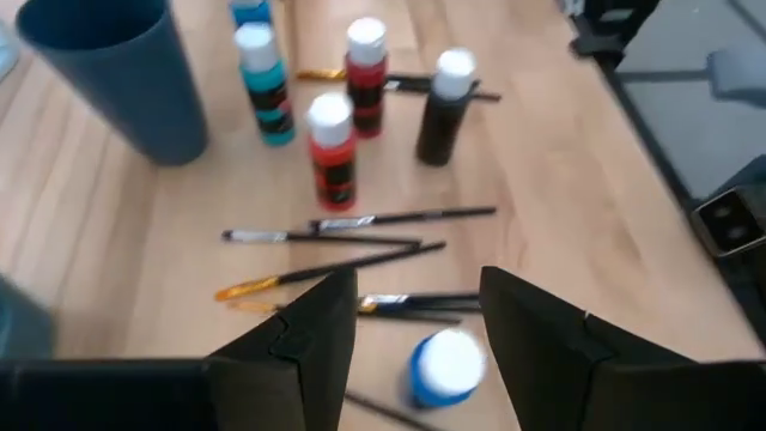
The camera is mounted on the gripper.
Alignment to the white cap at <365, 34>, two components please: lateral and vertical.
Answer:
2.6 centimeters to the left and 8.5 centimeters up
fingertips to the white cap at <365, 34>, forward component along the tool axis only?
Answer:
20.7 centimeters
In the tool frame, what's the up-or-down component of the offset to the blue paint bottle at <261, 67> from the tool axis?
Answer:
6.3 centimeters up
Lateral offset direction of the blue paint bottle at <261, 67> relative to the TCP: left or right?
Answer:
left
